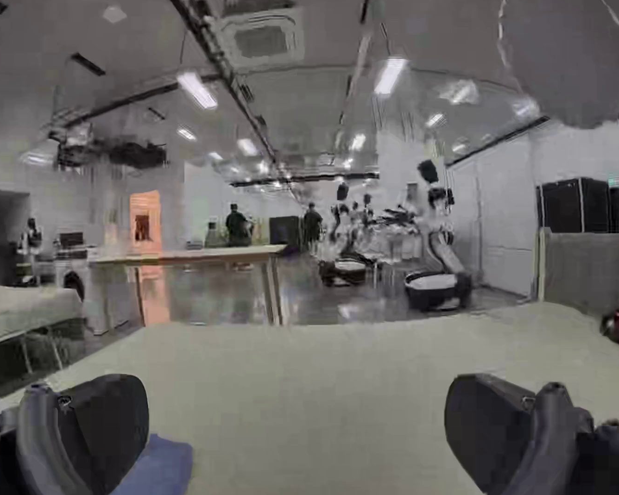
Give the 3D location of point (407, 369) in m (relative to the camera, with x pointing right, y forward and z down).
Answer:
(0.280, 0.662, 0.342)

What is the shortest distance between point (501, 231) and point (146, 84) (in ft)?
21.197

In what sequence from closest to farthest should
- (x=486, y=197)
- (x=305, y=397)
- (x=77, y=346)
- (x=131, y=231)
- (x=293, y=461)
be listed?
1. (x=293, y=461)
2. (x=305, y=397)
3. (x=77, y=346)
4. (x=486, y=197)
5. (x=131, y=231)

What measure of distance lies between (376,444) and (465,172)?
3785 millimetres

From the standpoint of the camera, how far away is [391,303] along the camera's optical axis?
2.898 m

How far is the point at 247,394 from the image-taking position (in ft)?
1.935

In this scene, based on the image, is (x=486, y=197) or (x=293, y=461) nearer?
(x=293, y=461)

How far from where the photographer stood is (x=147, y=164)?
6.155 meters

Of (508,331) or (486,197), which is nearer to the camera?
(508,331)

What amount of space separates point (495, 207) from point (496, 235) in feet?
1.108

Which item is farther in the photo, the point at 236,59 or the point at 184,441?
the point at 236,59

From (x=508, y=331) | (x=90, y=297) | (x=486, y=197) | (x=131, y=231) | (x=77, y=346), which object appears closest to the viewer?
(x=508, y=331)

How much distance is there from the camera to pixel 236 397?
22.70 inches

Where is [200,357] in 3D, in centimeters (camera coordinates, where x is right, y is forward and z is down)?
(-36.8, 79.7, 37.5)

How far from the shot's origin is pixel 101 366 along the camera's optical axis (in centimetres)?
66.1

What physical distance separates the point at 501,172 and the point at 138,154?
7.426 m

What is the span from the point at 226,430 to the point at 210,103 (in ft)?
16.973

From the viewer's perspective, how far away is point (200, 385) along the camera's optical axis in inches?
24.37

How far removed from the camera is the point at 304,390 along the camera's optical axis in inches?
23.80

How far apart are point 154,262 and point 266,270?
91.6 centimetres

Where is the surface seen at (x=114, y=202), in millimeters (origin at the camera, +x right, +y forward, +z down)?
(-5584, 6161, -1323)

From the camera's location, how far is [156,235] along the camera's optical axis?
6.582 m

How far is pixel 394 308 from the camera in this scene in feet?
8.861
